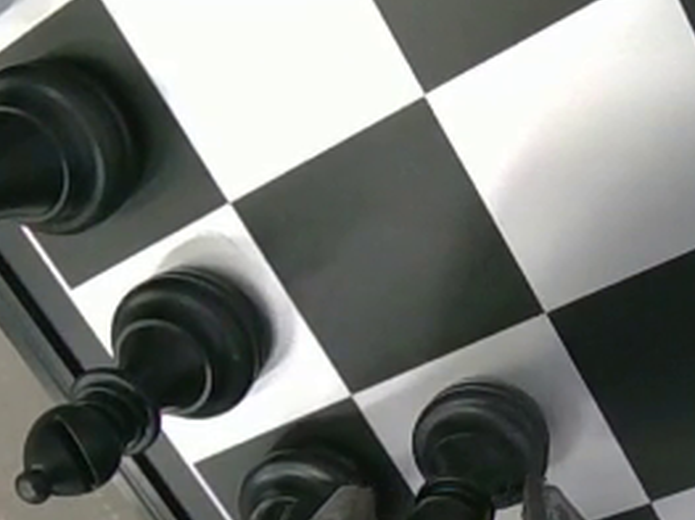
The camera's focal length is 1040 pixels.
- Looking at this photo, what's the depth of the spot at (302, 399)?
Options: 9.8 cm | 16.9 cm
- 16.9 cm
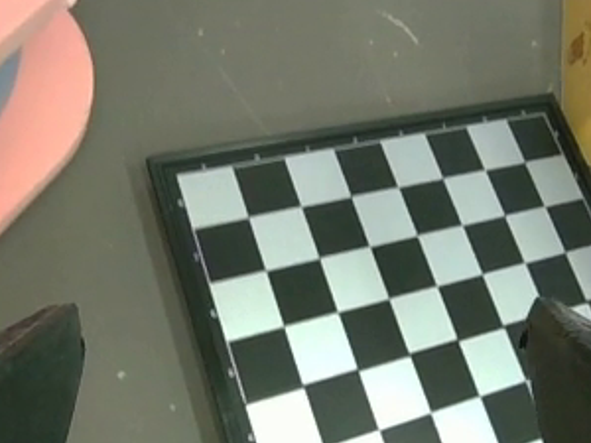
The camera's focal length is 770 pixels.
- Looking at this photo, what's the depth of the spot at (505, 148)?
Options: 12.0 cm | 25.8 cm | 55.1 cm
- 55.1 cm
